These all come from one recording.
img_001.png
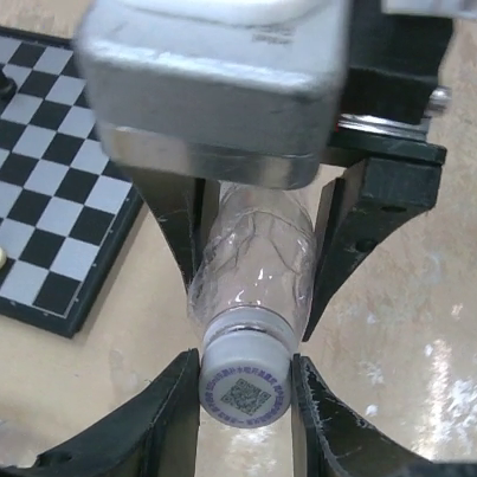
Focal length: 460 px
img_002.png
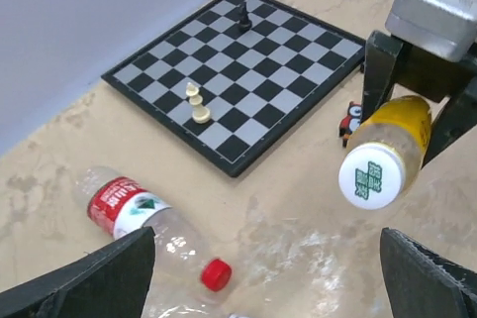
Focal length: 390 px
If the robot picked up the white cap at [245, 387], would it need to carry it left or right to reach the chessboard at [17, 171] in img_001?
Left.
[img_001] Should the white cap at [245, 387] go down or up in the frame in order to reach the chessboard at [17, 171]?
Up.
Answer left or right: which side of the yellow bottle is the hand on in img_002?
Left.
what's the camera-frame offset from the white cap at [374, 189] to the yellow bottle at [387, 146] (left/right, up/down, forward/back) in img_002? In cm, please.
1 centimeter right / 2 centimeters up / 1 centimeter forward.
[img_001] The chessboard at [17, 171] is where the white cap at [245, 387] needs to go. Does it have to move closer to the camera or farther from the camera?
Farther.
